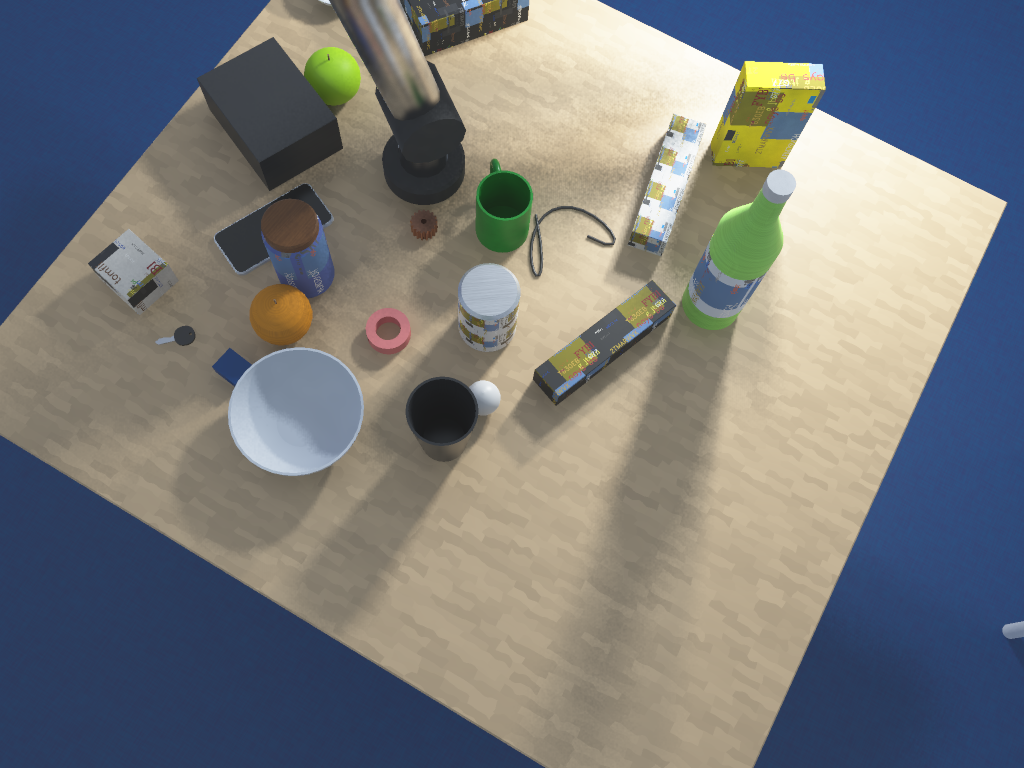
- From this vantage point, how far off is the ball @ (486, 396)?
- Depth: 4 ft.
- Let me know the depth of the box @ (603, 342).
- It's roughly 4 ft from the lens.
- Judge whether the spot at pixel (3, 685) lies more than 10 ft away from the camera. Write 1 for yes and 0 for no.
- 0
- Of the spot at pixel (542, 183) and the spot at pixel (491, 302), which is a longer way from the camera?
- The spot at pixel (542, 183), it's more distant.
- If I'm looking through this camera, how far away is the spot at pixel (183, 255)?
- 4 ft.
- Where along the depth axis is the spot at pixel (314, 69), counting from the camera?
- Looks like 4 ft.
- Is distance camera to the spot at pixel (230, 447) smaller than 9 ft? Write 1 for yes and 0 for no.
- 1
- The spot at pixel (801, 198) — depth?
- 4 ft.
